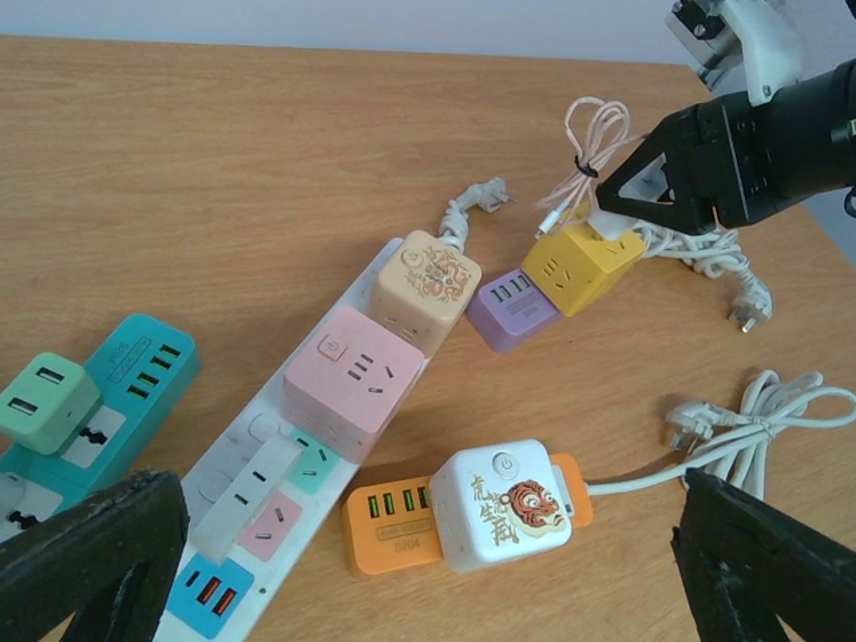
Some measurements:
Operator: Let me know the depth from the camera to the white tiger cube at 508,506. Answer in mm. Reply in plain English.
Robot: Relative to the camera, the white tiger cube at 508,506 sits at a depth of 265 mm.
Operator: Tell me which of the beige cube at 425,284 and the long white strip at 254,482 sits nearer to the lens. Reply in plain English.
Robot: Of the beige cube at 425,284 and the long white strip at 254,482, the lower depth value goes to the long white strip.
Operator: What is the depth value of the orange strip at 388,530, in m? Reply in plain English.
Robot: From the lens, the orange strip at 388,530 is about 0.302 m away.
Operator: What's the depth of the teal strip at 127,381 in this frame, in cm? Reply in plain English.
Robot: The distance from the camera to the teal strip at 127,381 is 30.8 cm.
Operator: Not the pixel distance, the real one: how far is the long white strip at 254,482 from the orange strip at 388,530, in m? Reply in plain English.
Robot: The real-world distance between the long white strip at 254,482 and the orange strip at 388,530 is approximately 0.094 m.
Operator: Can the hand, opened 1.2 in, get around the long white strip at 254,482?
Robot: Yes
